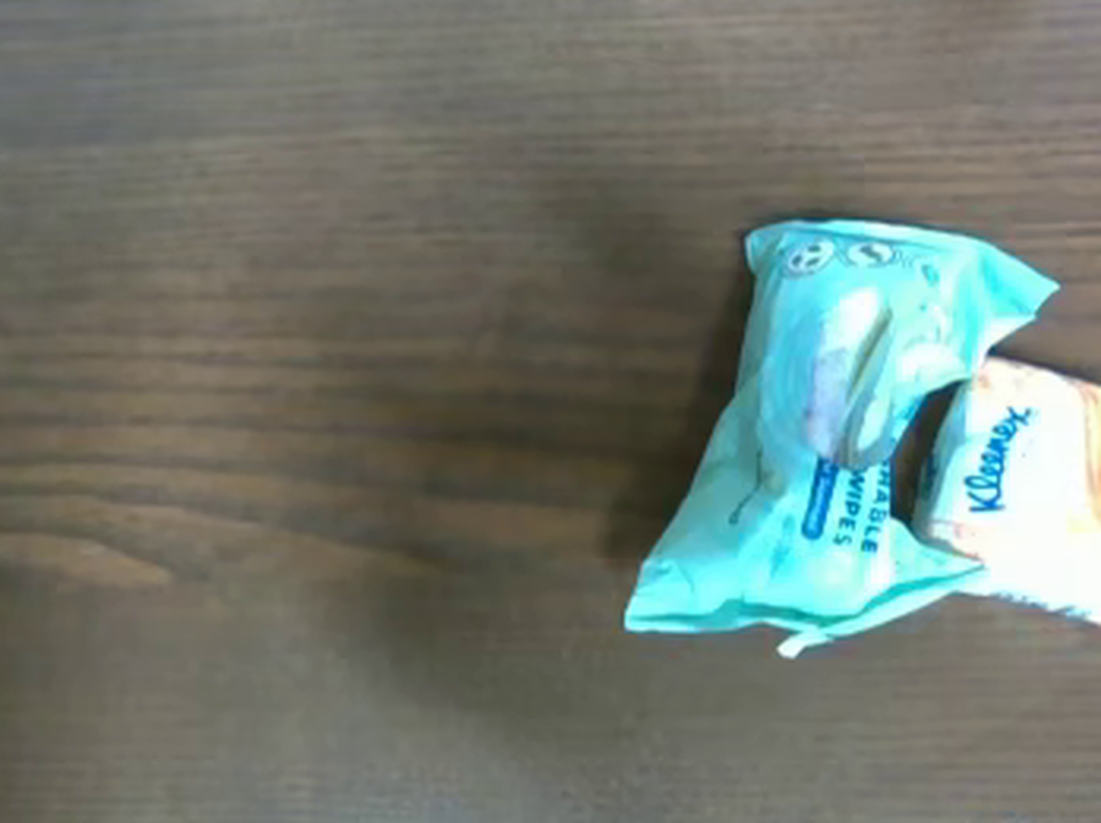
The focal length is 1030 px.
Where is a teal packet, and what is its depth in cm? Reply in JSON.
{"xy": [787, 553], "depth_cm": 22.7}
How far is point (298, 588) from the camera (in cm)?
27.8
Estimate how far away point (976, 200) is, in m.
0.289
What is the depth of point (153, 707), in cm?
27.3
